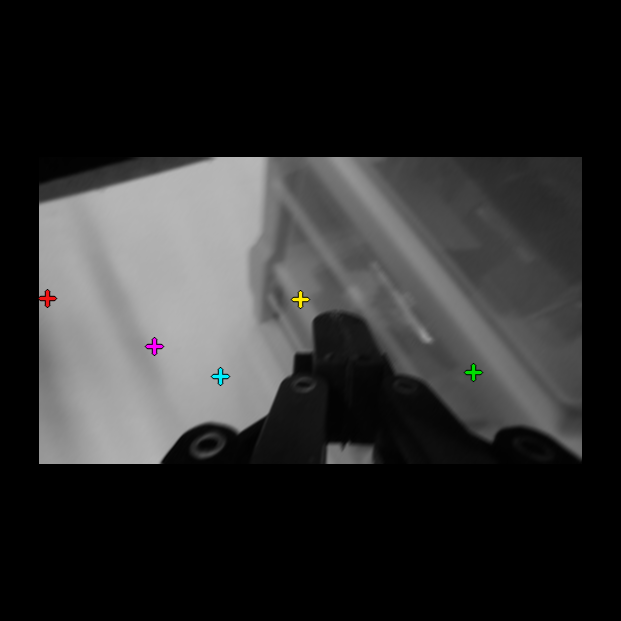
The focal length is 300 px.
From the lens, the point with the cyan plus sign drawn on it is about 271 mm away.
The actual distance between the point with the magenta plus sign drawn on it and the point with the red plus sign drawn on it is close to 108 mm.
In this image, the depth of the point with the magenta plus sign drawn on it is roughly 271 mm.
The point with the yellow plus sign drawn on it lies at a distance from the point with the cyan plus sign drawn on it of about 135 mm.
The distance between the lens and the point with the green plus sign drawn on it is 82 mm.
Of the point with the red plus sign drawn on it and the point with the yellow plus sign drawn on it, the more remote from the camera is the point with the red plus sign drawn on it.
